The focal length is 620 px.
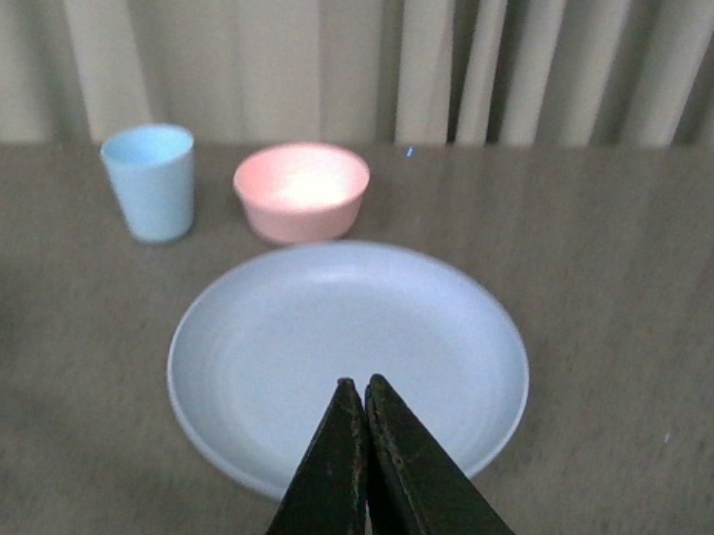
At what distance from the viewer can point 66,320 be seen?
44.6cm

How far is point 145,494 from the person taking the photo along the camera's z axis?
0.334m

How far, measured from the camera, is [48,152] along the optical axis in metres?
0.672

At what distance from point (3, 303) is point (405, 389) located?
0.316 meters

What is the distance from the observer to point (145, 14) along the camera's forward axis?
24.17 inches

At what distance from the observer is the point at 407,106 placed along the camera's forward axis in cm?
68.1

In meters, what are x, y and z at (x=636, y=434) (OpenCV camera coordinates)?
(0.169, 0.102, 0.386)

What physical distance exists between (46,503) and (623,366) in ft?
1.227

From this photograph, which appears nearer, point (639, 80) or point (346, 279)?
point (346, 279)

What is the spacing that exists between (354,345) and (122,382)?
0.520 feet

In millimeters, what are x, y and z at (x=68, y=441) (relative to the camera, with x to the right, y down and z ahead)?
(-175, 106, 359)

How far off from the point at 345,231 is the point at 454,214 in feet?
0.365

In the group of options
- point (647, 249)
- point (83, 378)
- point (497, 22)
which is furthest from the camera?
point (497, 22)

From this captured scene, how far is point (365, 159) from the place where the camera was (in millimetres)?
678

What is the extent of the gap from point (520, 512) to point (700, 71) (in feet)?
1.843

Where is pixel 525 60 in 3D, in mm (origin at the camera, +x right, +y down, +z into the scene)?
(175, -216, 648)

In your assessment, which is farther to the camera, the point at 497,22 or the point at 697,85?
the point at 697,85

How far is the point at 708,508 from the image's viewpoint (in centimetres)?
34.9

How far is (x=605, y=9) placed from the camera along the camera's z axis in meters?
0.626

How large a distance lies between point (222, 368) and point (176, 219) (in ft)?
0.595

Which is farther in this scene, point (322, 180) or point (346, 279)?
point (322, 180)

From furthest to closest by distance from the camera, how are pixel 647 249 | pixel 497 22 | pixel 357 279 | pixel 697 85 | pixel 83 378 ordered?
pixel 697 85 → pixel 497 22 → pixel 647 249 → pixel 357 279 → pixel 83 378

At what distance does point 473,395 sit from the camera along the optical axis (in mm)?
390
